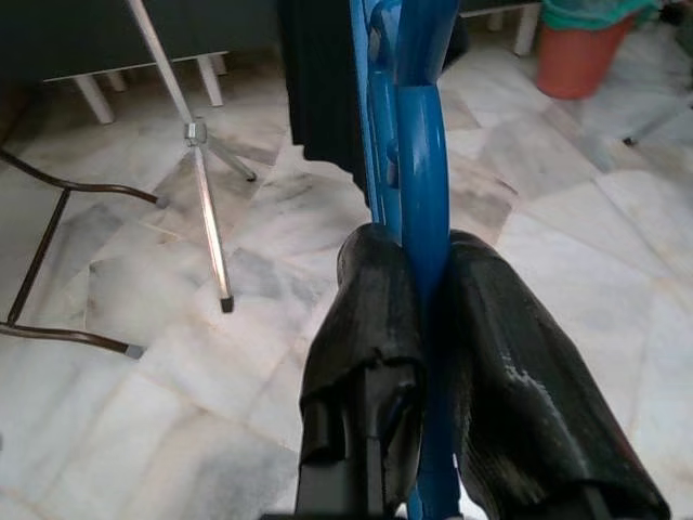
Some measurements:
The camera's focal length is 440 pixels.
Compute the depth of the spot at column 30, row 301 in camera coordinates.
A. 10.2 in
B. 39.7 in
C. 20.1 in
B
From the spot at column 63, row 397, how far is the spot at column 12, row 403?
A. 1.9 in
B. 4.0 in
B
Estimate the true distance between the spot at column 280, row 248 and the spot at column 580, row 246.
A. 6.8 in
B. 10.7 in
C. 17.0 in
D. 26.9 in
D
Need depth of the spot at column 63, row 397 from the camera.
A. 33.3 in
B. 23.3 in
A
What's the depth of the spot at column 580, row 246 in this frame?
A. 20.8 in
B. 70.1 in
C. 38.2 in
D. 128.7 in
C
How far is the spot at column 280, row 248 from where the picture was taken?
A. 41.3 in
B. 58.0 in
A
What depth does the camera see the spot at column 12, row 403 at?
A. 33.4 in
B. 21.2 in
A
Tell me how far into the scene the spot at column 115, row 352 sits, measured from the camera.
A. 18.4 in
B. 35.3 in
B
